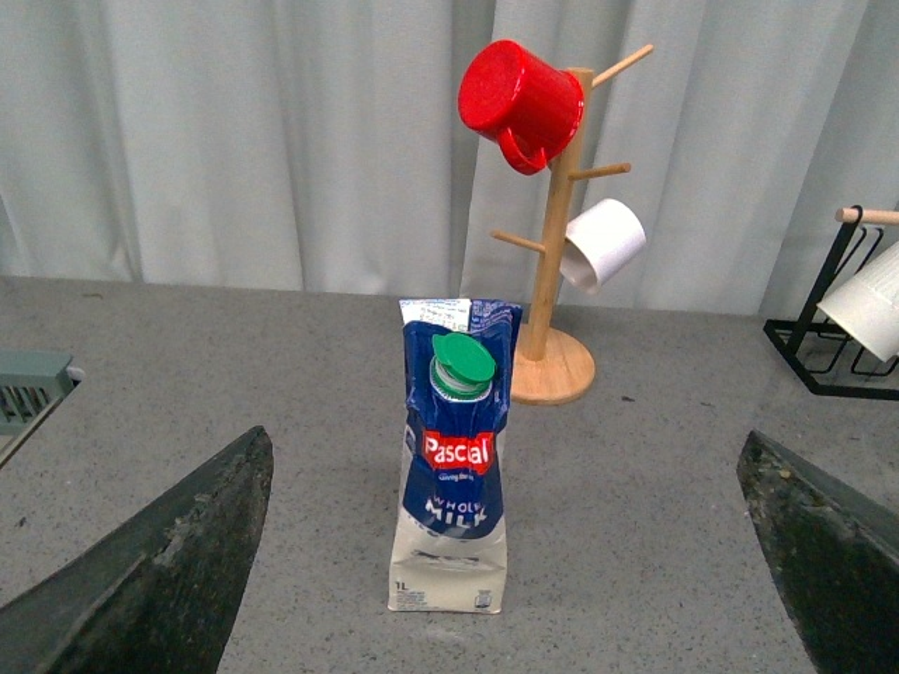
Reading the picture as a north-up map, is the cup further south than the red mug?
Yes
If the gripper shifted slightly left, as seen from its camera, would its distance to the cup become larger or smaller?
Larger
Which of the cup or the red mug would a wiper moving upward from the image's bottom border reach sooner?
The cup
